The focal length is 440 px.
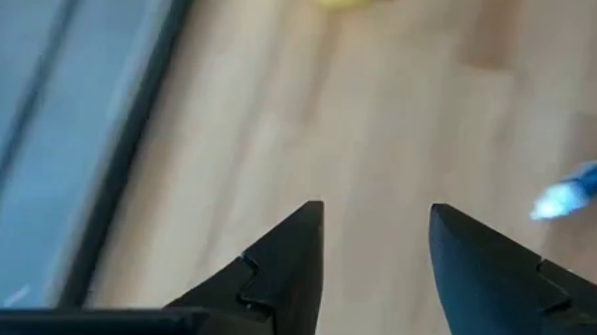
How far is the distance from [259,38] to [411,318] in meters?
0.253

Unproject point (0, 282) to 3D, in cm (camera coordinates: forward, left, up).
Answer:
(158.0, 99.3, -38.3)

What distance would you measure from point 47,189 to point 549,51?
5.517 ft

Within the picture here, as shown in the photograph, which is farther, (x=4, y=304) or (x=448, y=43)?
(x=4, y=304)

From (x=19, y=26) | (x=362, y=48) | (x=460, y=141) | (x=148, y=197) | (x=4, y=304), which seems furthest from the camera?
(x=19, y=26)

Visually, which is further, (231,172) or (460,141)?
(231,172)

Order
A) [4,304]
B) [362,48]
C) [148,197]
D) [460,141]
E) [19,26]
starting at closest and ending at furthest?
[460,141] < [362,48] < [148,197] < [4,304] < [19,26]

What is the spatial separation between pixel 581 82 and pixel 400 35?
0.133 meters

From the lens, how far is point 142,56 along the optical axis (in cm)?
39.4

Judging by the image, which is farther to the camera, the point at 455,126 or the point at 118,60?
the point at 118,60

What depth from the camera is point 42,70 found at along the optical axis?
174.0 centimetres

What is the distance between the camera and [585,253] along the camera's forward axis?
0.832 feet

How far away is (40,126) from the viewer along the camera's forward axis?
1.678m

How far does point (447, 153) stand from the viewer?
29.7cm

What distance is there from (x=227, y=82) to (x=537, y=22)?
9.77 inches

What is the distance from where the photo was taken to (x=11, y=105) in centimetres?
176.1

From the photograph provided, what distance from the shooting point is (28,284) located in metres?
1.533

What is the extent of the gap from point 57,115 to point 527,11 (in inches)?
67.57

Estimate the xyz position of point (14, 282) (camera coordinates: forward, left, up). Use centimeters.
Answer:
(155.9, 93.9, -37.9)

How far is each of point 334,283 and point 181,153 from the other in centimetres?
16.9

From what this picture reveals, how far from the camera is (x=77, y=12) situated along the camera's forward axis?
5.725 ft

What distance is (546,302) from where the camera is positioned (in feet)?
0.190

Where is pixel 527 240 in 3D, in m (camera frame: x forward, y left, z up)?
(0.267, -0.148, -0.047)
